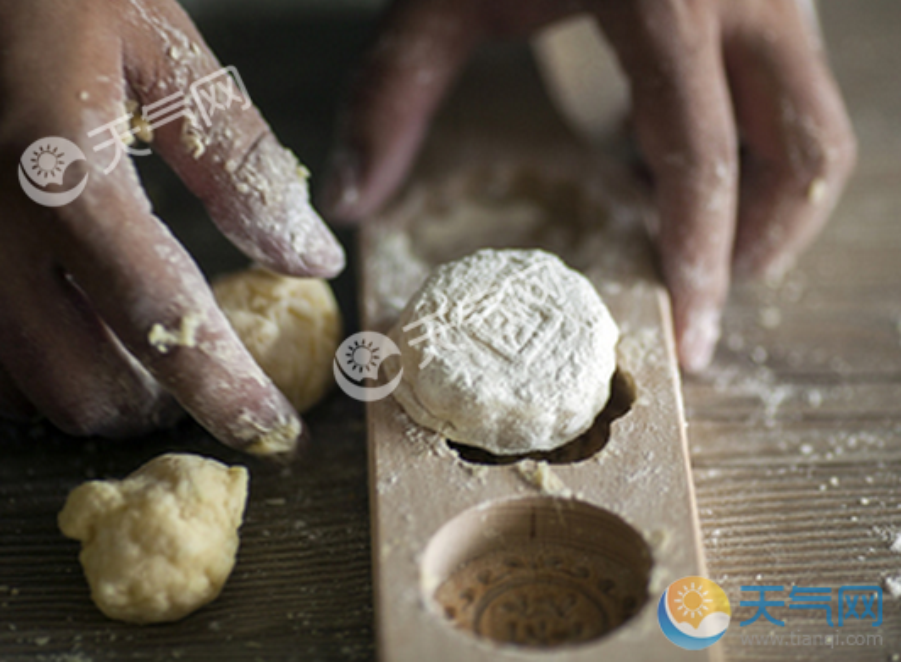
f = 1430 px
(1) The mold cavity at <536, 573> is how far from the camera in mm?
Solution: 317 mm.
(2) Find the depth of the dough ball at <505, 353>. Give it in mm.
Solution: 326 mm.
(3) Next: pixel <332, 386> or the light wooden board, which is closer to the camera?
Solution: The light wooden board.
